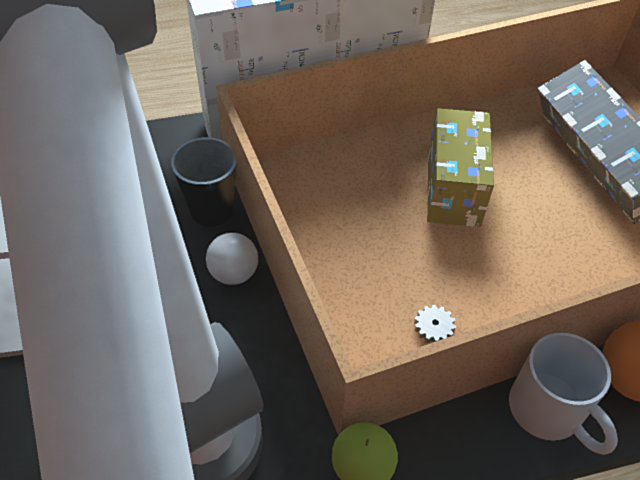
**Question:** Please tell me the depth of the ball seen at (232, 258) as seen from the camera. Measure in cm. Answer in a sentence.
**Answer:** Seen from the camera, the ball seen at (232, 258) lies at a depth of 74.4 cm.

**Question:** Give an estimate of the distance between the box seen at (459, 168) and the cup seen at (206, 167). Measure in cm. Answer in a sentence.
**Answer:** The box seen at (459, 168) and the cup seen at (206, 167) sit about 29.5 cm from each other.

**Question:** Where along the depth axis is the box seen at (459, 168), counting from the camera? Measure in cm. Answer in a sentence.
**Answer:** Along the camera's viewing axis, the box seen at (459, 168) is 79.6 cm out.

**Question:** Can you estimate how far the point at (535, 182) is from the ball seen at (232, 258)? Measure in cm. Answer in a sentence.
**Answer:** The point at (535, 182) lies at a distance from the ball seen at (232, 258) of about 40.3 cm.

